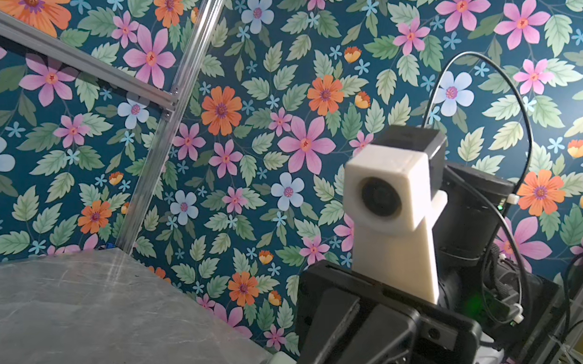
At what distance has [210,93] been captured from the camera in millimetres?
876

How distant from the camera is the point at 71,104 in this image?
676 millimetres

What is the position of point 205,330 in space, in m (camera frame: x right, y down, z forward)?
(-0.192, 0.314, 0.688)

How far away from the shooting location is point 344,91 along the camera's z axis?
2.490ft

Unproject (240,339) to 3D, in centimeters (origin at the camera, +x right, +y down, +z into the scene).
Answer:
(-11.9, 34.5, 70.6)

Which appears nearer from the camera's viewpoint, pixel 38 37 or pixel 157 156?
pixel 38 37

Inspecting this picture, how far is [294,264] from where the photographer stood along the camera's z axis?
0.777 meters

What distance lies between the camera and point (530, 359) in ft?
1.820

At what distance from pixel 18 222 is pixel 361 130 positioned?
2.419 ft

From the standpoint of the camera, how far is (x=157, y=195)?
35.82 inches

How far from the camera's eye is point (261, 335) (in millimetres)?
789

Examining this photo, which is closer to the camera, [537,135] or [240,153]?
[537,135]

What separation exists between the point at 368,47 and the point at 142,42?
50.3 centimetres

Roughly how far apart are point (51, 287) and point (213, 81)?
0.567m

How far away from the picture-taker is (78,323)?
55.9cm

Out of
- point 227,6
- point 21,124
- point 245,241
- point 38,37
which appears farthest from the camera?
point 227,6

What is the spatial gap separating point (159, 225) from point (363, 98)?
630mm

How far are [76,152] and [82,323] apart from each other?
344mm

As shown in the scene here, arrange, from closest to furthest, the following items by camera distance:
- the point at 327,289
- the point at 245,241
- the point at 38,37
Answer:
the point at 327,289
the point at 38,37
the point at 245,241

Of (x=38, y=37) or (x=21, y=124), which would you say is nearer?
(x=38, y=37)

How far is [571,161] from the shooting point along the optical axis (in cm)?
60.1

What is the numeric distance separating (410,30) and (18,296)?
0.906 metres

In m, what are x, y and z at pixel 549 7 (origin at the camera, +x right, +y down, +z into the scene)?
(0.512, -0.319, 0.634)
